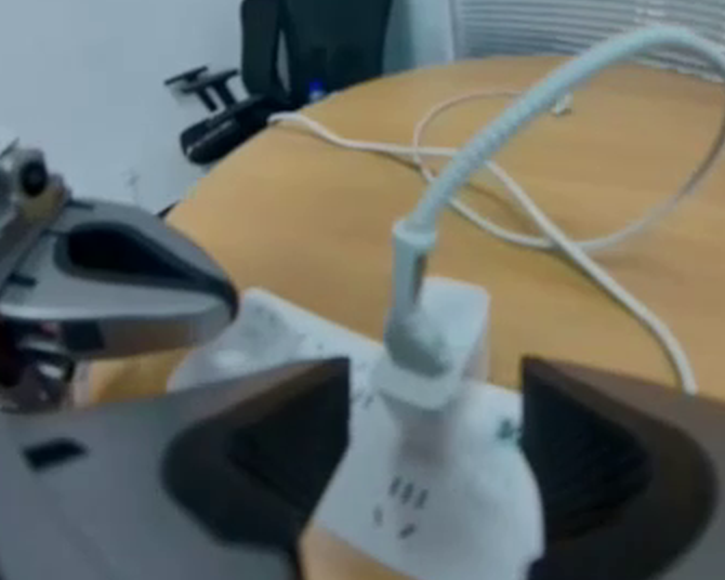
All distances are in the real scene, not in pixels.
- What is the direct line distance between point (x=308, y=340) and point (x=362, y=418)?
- Roughly 2.3 inches
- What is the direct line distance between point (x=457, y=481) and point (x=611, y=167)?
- Roughly 12.4 inches
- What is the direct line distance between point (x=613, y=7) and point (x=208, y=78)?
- Roughly 51.8 inches
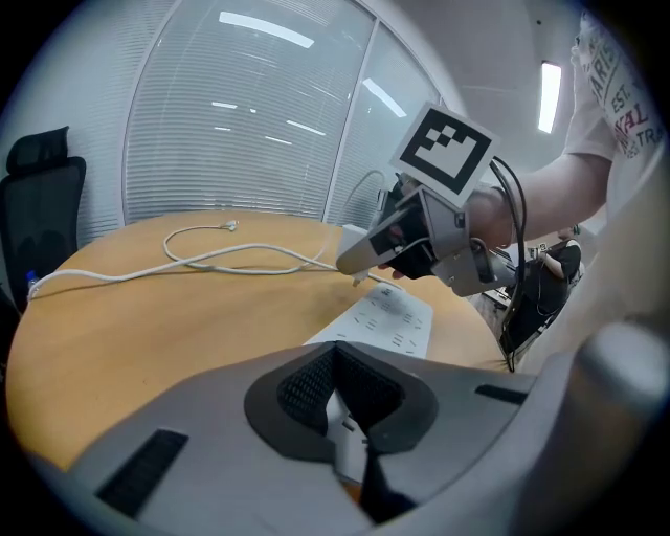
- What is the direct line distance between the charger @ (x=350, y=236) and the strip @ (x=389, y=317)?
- Roughly 4.1 inches
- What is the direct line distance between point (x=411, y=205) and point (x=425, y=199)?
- Roughly 0.5 inches
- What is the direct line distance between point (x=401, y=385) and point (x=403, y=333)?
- Roughly 3.6 inches
